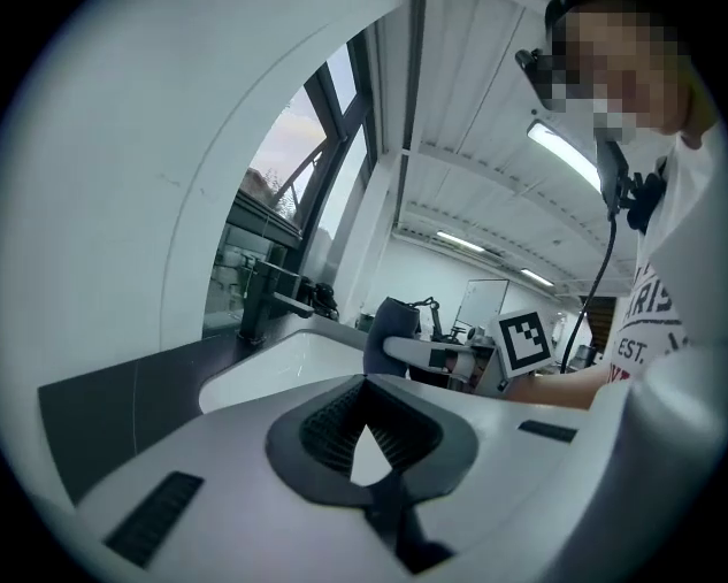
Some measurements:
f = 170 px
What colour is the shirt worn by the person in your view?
White
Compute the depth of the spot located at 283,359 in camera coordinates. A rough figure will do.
approx. 0.4 m
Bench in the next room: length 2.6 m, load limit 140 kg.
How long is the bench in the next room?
2.6 m
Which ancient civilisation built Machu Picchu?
The Inca
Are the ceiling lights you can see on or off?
The ceiling lights are on.
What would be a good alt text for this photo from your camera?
Fisheye view past a gripper in a white room, with a person at the right holding a device with a square black-and-white marker.
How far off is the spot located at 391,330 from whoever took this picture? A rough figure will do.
approx. 0.2 m
